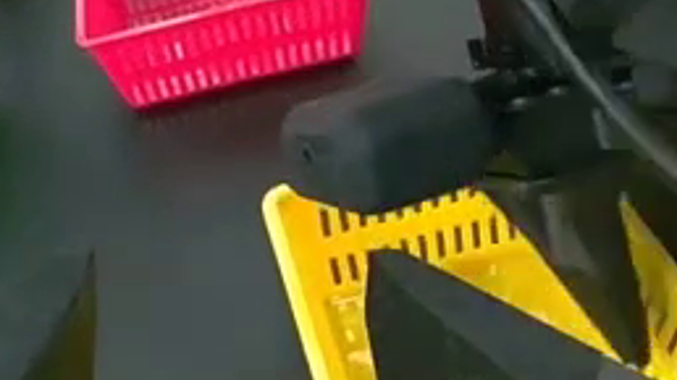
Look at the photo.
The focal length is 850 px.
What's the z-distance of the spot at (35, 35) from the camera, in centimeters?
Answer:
Roughly 51.4 cm
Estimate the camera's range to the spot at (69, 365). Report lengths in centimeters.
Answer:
Roughly 8.3 cm
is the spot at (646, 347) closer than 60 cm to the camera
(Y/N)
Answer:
Y
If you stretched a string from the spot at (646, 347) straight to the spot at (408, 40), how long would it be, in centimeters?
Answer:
Roughly 22.4 cm
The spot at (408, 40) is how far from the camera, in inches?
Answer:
Roughly 18.3 in
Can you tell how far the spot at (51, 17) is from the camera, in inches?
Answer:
Roughly 20.7 in
